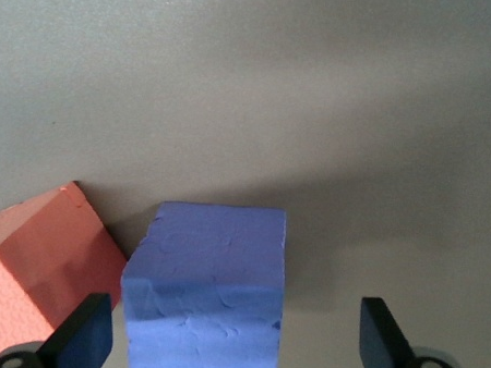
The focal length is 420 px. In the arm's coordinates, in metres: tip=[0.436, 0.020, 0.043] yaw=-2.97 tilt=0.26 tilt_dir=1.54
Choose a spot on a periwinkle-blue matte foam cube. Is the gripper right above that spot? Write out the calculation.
Periwinkle-blue matte foam cube: pixel (202, 280)
Going straight down, the gripper lands at: (236, 318)
Offset right in the image ~ -0.011 m
Offset up in the image ~ 0.020 m
Image right, in the arm's axes = (cos(yaw), sin(yaw)) = (cos(-2.97), sin(-2.97)) = (-0.985, -0.171)
Image up, in the arm's axes = (-sin(yaw), cos(yaw)) = (0.171, -0.985)
Move = offset right * image right + offset up * image up = -0.011 * (-0.985, -0.171) + 0.020 * (0.171, -0.985) = (0.014, -0.018) m
Goal = tip + move = (0.436, 0.020) + (0.014, -0.018) = (0.450, 0.002) m
Length of the move = sqrt(0.014**2 + (-0.018)**2) = 0.023 m
Lined up (within 0.02 m)? 0.023 >= 0.02, so no
